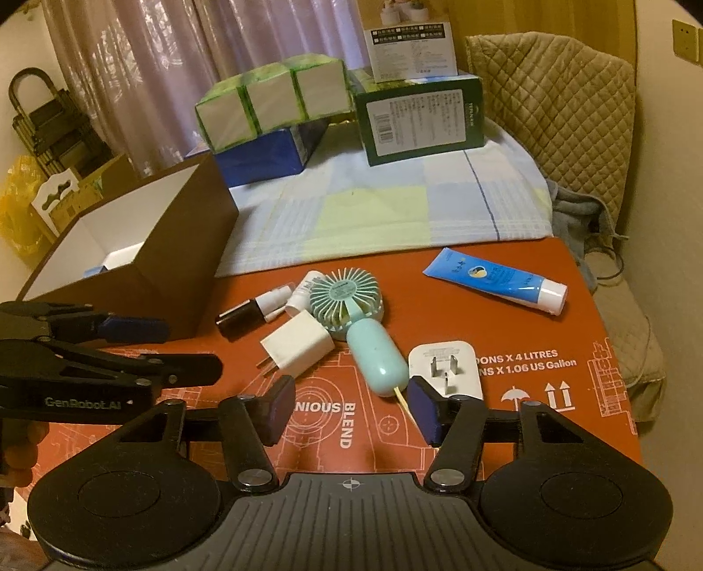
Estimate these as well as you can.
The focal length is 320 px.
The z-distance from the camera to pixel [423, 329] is 11.2 in.
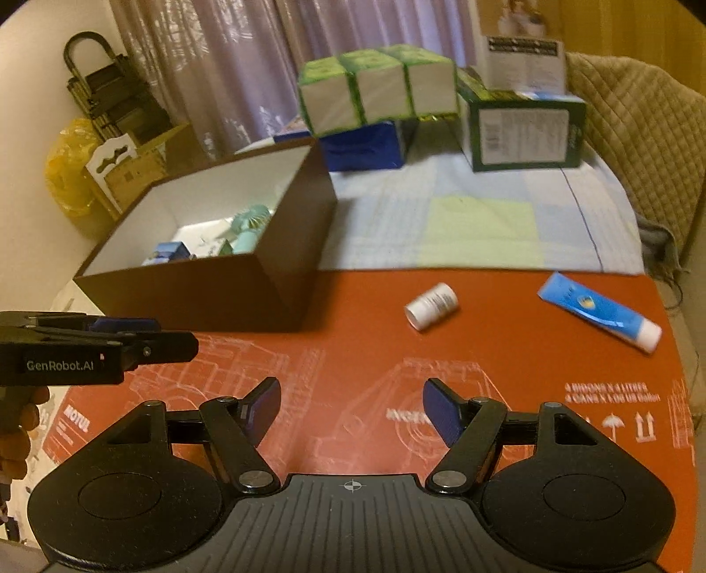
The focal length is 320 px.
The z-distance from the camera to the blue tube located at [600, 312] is 10.3 in.
